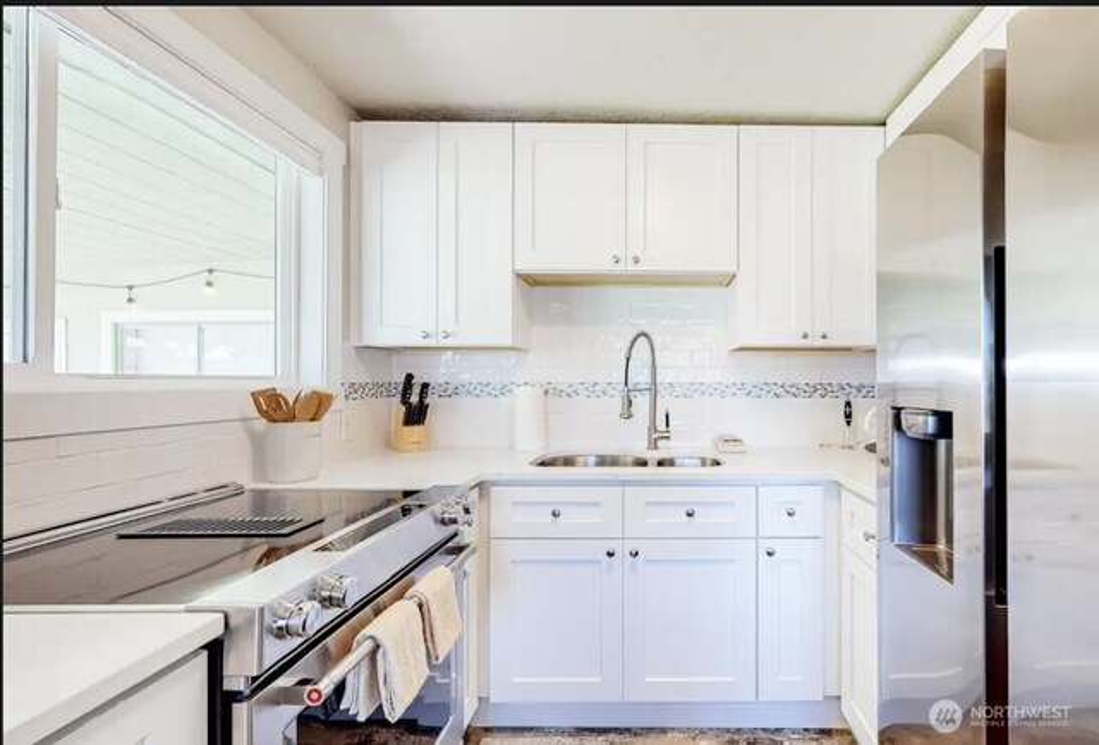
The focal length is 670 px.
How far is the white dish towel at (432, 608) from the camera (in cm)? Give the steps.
Endpoints: (424, 574), (452, 649)
Real size ~ 18.1 cm
Size in pixels = sqrt((452 - 424)**2 + (649 - 574)**2) = 80 px
Distance = focal length * real size / size in pixels = 670 * 18.1 / 80 = 151.6 cm
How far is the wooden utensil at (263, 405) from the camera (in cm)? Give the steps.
Endpoints: (268, 387), (268, 422)
Real size ~ 10.0 cm
Size in pixels = 422 - 387 = 35 px
Distance = focal length * real size / size in pixels = 670 * 10.0 / 35 = 191.4 cm
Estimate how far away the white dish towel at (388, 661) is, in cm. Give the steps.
Endpoints: (415, 600), (388, 721)
Real size ~ 22.9 cm
Size in pixels = sqrt((415 - 388)**2 + (721 - 600)**2) = 124 px
Distance = focal length * real size / size in pixels = 670 * 22.9 / 124 = 123.7 cm
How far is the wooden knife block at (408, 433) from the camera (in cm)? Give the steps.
Endpoints: (402, 405), (402, 453)
Real size ~ 19.3 cm
Size in pixels = 453 - 405 = 48 px
Distance = focal length * real size / size in pixels = 670 * 19.3 / 48 = 269.4 cm
